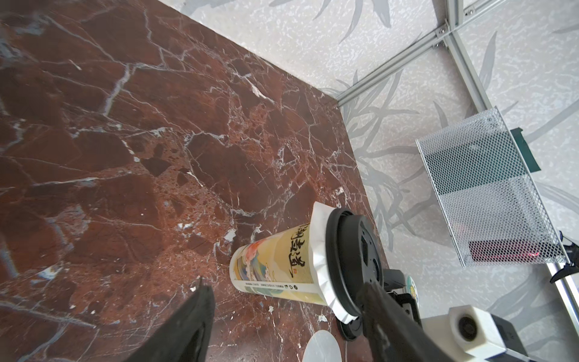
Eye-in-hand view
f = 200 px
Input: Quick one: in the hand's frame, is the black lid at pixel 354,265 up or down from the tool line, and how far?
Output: 0.043 m down
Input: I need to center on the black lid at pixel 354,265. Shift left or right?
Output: right
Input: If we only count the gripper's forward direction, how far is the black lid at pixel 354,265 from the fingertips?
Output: 0.054 m
